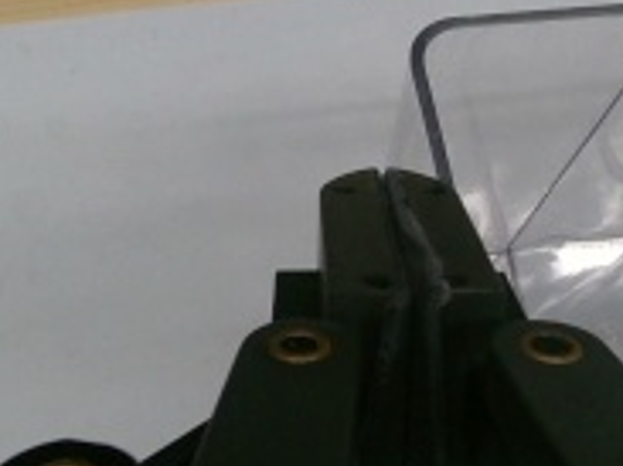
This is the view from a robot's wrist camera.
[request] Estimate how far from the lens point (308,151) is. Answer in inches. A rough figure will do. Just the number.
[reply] 8
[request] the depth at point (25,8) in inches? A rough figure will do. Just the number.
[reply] 10
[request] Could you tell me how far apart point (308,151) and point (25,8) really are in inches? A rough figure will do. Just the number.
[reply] 5
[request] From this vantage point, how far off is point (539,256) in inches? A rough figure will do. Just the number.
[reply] 8
